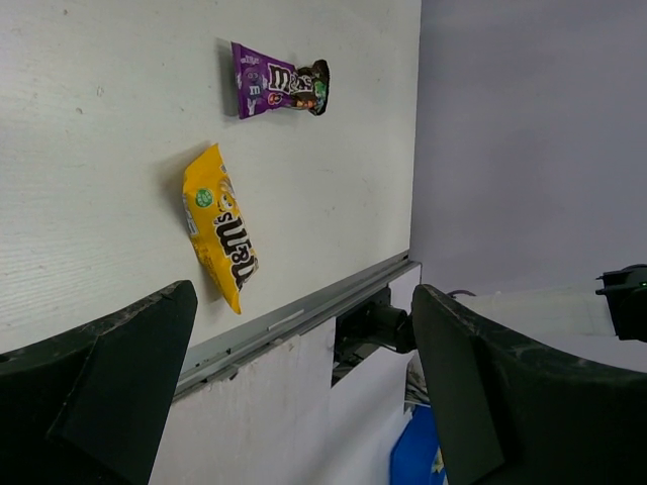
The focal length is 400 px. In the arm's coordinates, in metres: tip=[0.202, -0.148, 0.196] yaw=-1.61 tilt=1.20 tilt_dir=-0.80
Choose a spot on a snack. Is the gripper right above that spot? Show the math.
Snack: pixel (270, 83)
Where the gripper would land: (49, 252)
Offset right in the picture ≈ 0.181 m
Offset up in the picture ≈ 0.132 m
Picture right, in the arm's axes = (cos(yaw), sin(yaw)) = (cos(-1.61), sin(-1.61)) = (-0.039, -0.999)
Picture up, in the arm's axes = (-sin(yaw), cos(yaw)) = (0.999, -0.039)
Move = offset right * picture right + offset up * picture up = 0.181 * (-0.039, -0.999) + 0.132 * (0.999, -0.039) = (0.125, -0.186) m
Goal = tip + move = (0.202, -0.148) + (0.125, -0.186) = (0.327, -0.334) m
Distance to move = sqrt(0.125^2 + (-0.186)^2) = 0.224 m
Lined up (within 0.02 m)? 0.224 >= 0.02, so no
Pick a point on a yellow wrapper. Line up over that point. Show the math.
Yellow wrapper: pixel (220, 241)
Where the gripper would land: (49, 252)
Offset right in the picture ≈ 0.124 m
Offset up in the picture ≈ -0.007 m (measured parallel to the ground, though from here the point appears above the landing spot)
Picture right, in the arm's axes = (cos(yaw), sin(yaw)) = (cos(-1.61), sin(-1.61)) = (-0.039, -0.999)
Picture up, in the arm's axes = (-sin(yaw), cos(yaw)) = (0.999, -0.039)
Move = offset right * picture right + offset up * picture up = 0.124 * (-0.039, -0.999) + (-0.007) * (0.999, -0.039) = (-0.012, -0.124) m
Goal = tip + move = (0.202, -0.148) + (-0.012, -0.124) = (0.190, -0.272) m
Distance to move = sqrt((-0.012)^2 + (-0.124)^2) = 0.125 m
Lined up before moving (within 0.02 m)? 0.125 >= 0.02, so no
